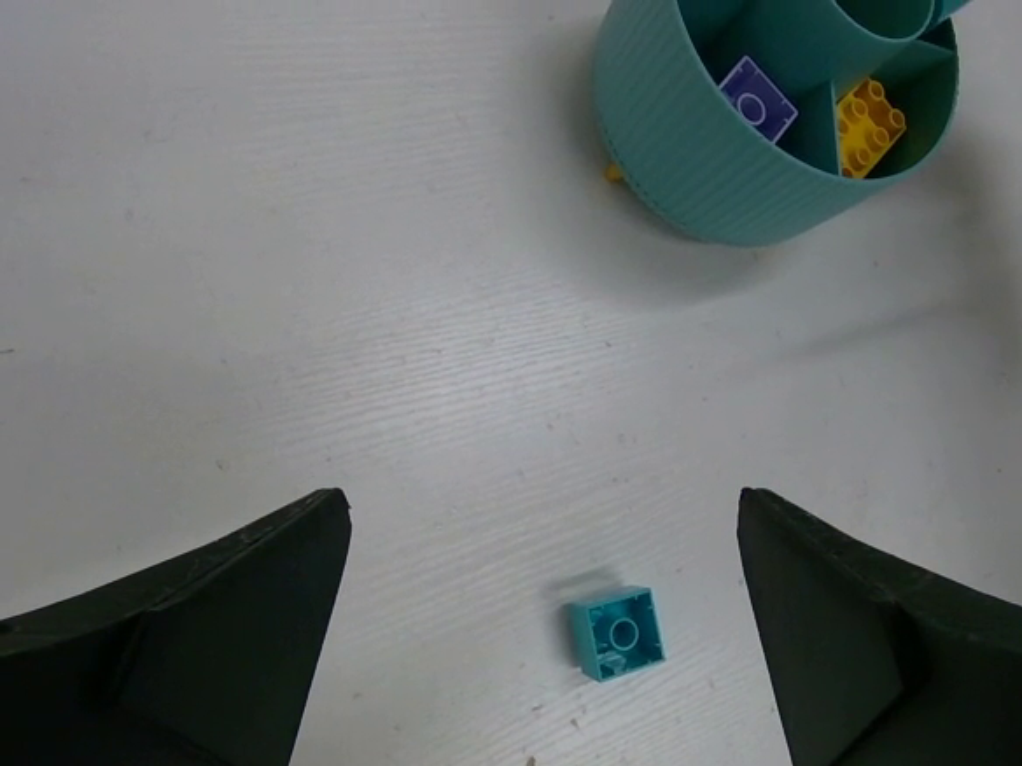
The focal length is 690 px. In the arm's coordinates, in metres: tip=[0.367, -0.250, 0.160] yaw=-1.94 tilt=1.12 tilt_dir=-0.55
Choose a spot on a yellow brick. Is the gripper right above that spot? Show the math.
Yellow brick: pixel (870, 123)
Where the gripper would land: (426, 533)
Gap right in the picture ≈ 0.179 m
Gap up in the picture ≈ 0.181 m
Picture right, in the arm's axes = (cos(yaw), sin(yaw)) = (cos(-1.94), sin(-1.94)) = (-0.361, -0.933)
Picture up, in the arm's axes = (-sin(yaw), cos(yaw)) = (0.933, -0.361)
Move = gap right × picture right + gap up × picture up = 0.179 × (-0.361, -0.933) + 0.181 × (0.933, -0.361) = (0.104, -0.232) m
Goal = tip + move = (0.367, -0.250) + (0.104, -0.232) = (0.471, -0.482) m
Length of the move = √(0.104² + (-0.232)²) = 0.254 m
Lined up (within 0.02 m)? 0.254 ≥ 0.02, so no
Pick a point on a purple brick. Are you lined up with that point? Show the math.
Purple brick: pixel (756, 97)
Where the gripper would land: (426, 533)
Gap right in the picture ≈ 0.111 m
Gap up in the picture ≈ 0.171 m
Picture right, in the arm's axes = (cos(yaw), sin(yaw)) = (cos(-1.94), sin(-1.94)) = (-0.361, -0.933)
Picture up, in the arm's axes = (-sin(yaw), cos(yaw)) = (0.933, -0.361)
Move = gap right × picture right + gap up × picture up = 0.111 × (-0.361, -0.933) + 0.171 × (0.933, -0.361) = (0.119, -0.165) m
Goal = tip + move = (0.367, -0.250) + (0.119, -0.165) = (0.486, -0.415) m
Length of the move = √(0.119² + (-0.165)²) = 0.203 m
Lined up (within 0.02 m)? 0.203 ≥ 0.02, so no
